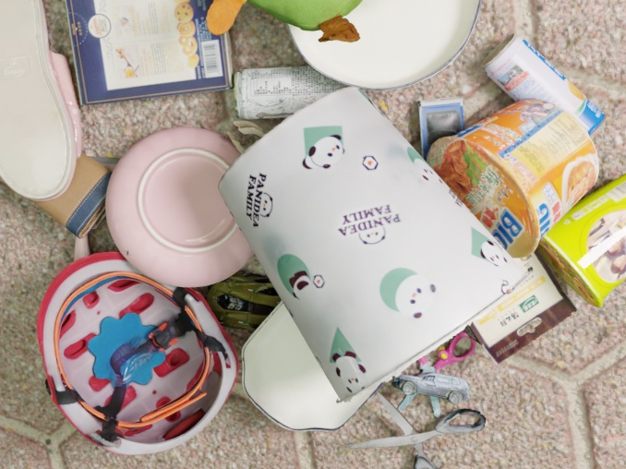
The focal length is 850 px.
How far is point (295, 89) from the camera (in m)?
0.935
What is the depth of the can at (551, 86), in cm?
92.4
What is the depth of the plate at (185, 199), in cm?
97.7
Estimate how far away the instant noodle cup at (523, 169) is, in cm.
89.6
